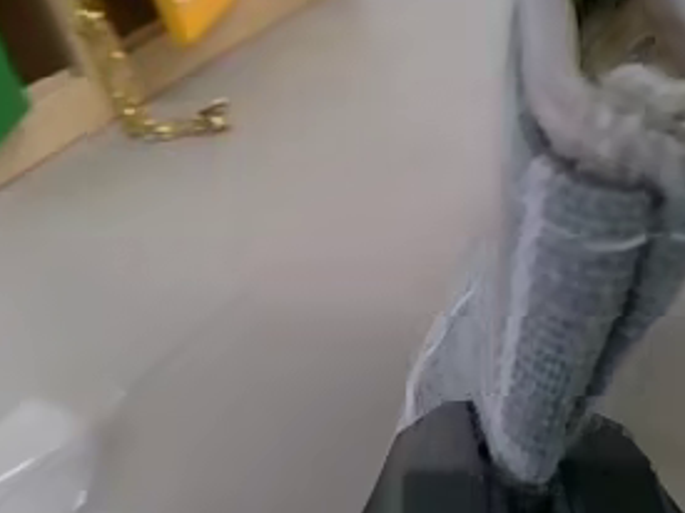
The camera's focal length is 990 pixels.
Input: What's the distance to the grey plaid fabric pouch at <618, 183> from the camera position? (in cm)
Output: 6.1 centimetres.
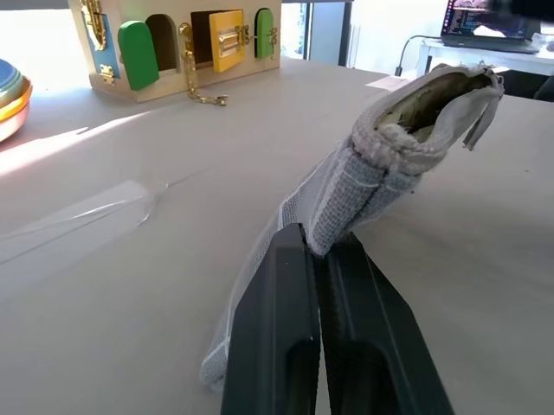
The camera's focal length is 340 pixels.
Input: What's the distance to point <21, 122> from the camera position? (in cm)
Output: 31.5 centimetres.
